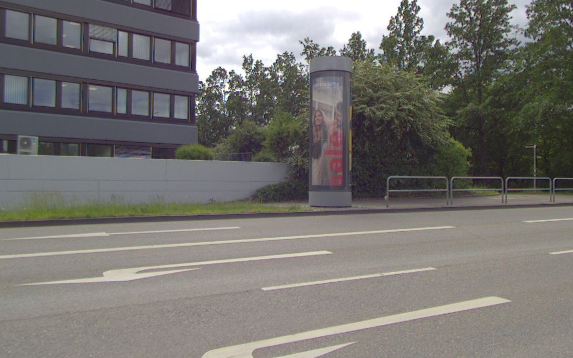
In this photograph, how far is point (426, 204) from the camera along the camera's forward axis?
55.9 ft

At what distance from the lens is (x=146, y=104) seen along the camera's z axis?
3573cm

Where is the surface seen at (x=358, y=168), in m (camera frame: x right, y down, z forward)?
(3.08, -0.44, 21.53)

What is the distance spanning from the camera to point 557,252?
8545mm

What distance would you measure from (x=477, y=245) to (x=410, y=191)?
43.1 feet

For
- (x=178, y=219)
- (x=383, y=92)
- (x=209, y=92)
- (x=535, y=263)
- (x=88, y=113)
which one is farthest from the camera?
(x=209, y=92)

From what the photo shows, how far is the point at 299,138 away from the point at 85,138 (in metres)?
13.8

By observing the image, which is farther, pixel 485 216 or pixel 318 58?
pixel 318 58

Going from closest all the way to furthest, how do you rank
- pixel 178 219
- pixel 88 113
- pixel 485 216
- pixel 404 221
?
pixel 178 219, pixel 404 221, pixel 485 216, pixel 88 113

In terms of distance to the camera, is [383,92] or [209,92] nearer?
[383,92]

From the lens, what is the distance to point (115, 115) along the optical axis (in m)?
28.8

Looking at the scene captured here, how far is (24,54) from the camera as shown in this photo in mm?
25451

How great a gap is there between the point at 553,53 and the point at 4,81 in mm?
32322

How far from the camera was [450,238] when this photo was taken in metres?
9.82

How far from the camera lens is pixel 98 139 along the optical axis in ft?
92.8

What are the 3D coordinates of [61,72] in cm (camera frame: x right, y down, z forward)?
(-1261, -572, 2678)

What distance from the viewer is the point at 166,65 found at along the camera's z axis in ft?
102

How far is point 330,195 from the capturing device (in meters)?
16.1

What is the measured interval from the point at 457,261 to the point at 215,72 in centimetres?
7415

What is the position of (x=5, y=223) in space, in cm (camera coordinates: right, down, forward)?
(-577, 89, 987)

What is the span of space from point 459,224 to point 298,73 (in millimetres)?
49261

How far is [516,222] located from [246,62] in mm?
64082

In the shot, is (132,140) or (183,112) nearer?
(132,140)
